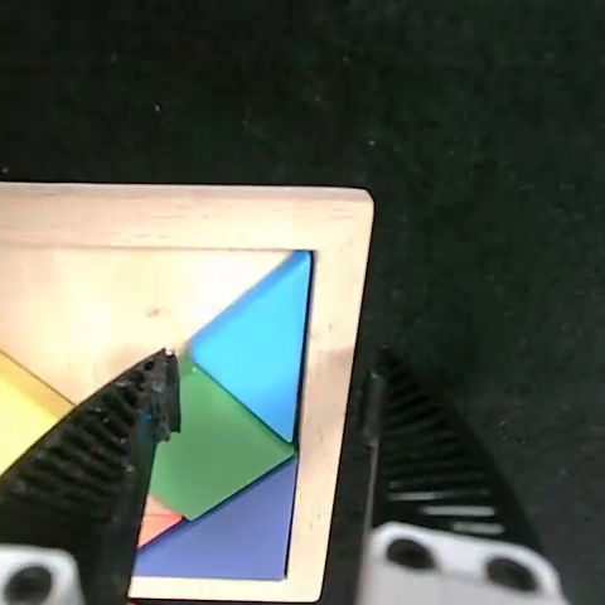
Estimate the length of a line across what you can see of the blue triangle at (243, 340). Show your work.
Physical size ≈ 2.6 cm
Edges: (195, 335), (303, 347)
Apparent size = √((303 - 195)² + (347 - 335)²) = 109 px
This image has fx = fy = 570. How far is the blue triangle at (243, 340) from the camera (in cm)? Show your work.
Distance = focal length × physical size / apparent size = 570 × 2.6 / 109 = 13.6 cm
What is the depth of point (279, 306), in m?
0.13
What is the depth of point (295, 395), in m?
0.14
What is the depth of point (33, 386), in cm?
14.3
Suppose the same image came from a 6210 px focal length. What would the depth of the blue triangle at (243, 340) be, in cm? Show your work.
Distance = focal length × physical size / apparent size = 6210 × 2.6 / 109 = 148.1 cm
